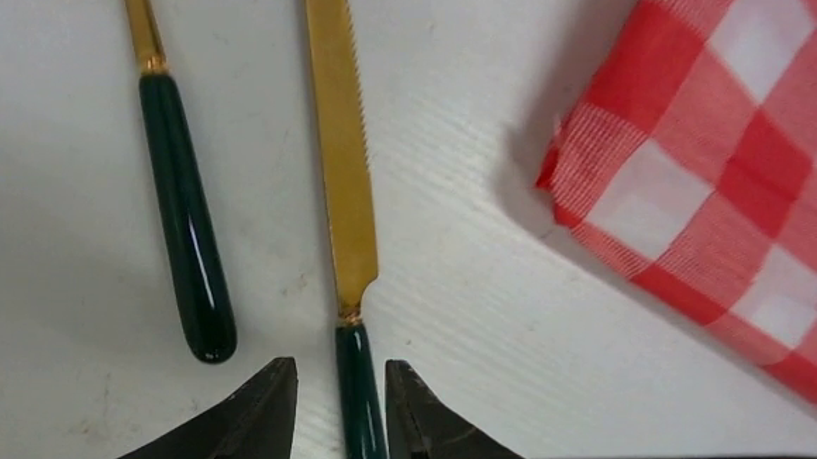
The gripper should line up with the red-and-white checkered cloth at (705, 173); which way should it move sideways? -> right
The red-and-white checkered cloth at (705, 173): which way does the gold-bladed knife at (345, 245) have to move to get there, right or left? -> right
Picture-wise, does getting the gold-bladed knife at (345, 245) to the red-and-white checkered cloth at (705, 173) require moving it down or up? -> up
